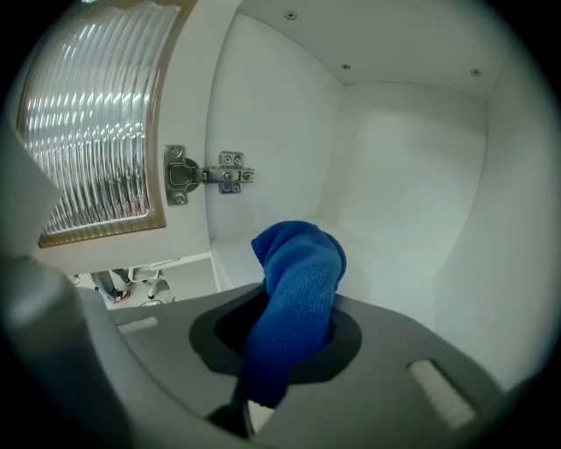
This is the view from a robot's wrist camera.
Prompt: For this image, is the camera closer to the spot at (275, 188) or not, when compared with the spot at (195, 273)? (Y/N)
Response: Y.

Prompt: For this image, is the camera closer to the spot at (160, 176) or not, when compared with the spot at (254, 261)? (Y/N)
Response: Y.

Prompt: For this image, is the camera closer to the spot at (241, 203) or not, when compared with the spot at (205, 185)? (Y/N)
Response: N.

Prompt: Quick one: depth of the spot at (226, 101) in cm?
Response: 11.1 centimeters.

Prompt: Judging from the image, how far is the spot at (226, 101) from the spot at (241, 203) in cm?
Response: 12.6 centimeters.

